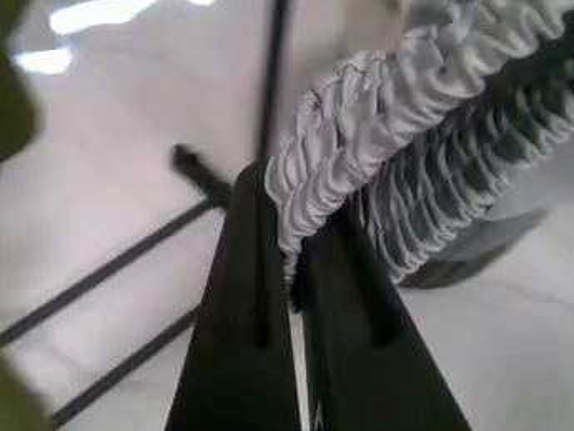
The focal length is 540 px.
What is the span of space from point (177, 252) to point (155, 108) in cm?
32.7

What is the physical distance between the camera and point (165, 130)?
936 millimetres

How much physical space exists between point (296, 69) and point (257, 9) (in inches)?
9.13

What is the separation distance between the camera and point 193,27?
115.1 centimetres

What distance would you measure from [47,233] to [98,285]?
129 mm

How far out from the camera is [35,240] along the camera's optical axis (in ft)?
2.510

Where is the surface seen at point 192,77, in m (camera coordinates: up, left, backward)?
(0.273, 0.188, -1.045)

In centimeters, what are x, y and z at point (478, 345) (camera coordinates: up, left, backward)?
(-18.9, -27.6, -82.3)

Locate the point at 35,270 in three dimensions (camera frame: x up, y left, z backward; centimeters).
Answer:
(-7.8, 35.5, -73.4)

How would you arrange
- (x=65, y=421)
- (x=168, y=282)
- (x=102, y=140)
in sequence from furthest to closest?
(x=102, y=140) → (x=168, y=282) → (x=65, y=421)

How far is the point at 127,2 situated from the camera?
1.160m

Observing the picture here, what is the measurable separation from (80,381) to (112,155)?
0.389 metres

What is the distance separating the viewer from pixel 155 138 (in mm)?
918

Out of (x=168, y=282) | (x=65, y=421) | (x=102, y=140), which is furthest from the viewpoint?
(x=102, y=140)

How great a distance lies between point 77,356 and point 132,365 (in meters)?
0.070

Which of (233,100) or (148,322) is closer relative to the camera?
(148,322)

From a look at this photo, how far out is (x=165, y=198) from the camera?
0.837 m

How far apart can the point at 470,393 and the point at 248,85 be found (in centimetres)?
65.4

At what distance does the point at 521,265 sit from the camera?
92.0 cm

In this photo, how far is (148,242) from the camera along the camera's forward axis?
779 mm

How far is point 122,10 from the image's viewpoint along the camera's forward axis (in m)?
1.143

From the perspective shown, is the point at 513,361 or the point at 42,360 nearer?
the point at 42,360
